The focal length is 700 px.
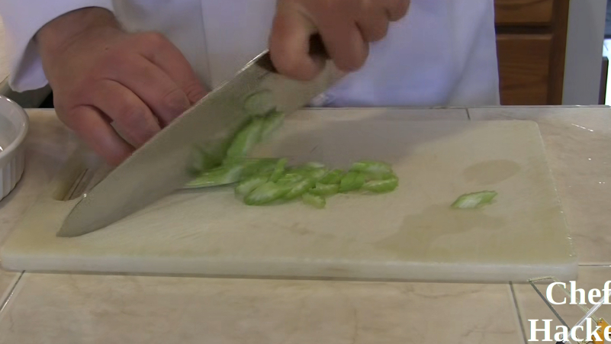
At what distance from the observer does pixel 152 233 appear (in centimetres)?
66

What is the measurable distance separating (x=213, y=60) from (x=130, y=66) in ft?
0.73

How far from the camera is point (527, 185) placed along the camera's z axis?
27.9 inches

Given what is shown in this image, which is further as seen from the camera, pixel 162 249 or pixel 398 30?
pixel 398 30

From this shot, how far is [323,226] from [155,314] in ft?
0.58

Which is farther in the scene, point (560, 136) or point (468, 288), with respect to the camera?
point (560, 136)

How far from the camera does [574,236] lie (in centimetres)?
65

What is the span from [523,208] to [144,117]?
1.30 feet

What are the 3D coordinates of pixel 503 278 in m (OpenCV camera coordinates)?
(0.17, 0.09, 0.60)

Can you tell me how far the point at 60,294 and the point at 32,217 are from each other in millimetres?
117

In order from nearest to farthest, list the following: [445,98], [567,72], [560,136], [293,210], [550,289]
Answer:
[550,289]
[293,210]
[560,136]
[445,98]
[567,72]

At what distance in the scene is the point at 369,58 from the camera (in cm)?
95

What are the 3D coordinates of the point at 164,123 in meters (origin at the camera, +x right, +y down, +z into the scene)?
(-0.15, -0.05, 0.76)

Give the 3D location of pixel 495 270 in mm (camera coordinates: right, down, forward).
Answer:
(161, 84, 596)

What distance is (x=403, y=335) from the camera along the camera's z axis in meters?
0.54

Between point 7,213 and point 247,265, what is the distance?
279 mm

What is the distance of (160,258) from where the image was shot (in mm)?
622

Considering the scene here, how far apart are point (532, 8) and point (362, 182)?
131cm

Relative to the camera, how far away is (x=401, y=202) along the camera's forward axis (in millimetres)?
696

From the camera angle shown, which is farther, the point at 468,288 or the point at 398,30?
the point at 398,30

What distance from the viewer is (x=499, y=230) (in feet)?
2.11

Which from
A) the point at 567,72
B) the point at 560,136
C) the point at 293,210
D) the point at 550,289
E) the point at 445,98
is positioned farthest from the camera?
the point at 567,72

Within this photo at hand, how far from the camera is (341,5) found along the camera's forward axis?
2.27ft
